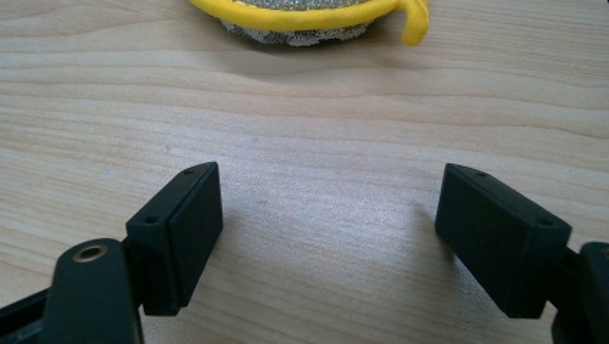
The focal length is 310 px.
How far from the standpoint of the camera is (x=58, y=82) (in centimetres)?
13.4

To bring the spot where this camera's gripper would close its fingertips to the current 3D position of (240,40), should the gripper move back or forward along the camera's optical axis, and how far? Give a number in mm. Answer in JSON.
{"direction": "forward", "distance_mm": 34}

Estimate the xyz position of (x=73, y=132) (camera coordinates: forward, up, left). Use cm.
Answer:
(12.1, 1.5, 9.0)

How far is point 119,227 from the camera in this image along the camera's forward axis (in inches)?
4.07

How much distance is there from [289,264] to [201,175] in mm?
40

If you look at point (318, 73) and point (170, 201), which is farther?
point (318, 73)

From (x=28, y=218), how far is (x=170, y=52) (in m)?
0.086

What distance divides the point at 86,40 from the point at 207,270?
0.418ft

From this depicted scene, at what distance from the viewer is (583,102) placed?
0.427ft

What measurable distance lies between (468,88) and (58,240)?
0.543 ft

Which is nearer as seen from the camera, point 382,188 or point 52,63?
point 382,188

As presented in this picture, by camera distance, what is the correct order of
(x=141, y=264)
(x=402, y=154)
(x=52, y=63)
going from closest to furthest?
(x=141, y=264) < (x=402, y=154) < (x=52, y=63)

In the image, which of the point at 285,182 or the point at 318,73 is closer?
the point at 285,182

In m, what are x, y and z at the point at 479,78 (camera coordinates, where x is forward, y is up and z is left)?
(0.136, 0.041, -0.077)

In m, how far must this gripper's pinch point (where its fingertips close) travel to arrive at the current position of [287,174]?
0.016

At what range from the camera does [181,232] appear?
65 mm

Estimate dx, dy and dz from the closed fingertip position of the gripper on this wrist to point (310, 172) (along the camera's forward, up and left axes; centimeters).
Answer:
(0.1, 0.6, 0.6)

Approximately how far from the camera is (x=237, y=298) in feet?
0.305

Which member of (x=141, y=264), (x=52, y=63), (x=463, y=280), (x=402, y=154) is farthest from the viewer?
(x=52, y=63)

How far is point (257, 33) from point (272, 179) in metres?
0.068

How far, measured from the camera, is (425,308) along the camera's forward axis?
92 millimetres

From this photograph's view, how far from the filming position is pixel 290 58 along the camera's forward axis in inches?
5.55

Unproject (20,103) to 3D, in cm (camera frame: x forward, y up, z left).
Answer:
(12.8, 2.8, 11.7)

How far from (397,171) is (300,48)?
0.074 metres

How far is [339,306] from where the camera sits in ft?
0.302

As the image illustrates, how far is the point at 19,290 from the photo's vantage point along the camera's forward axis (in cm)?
9.4

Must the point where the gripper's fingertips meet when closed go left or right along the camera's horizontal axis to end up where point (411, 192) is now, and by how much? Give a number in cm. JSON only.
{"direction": "right", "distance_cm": 2.9}
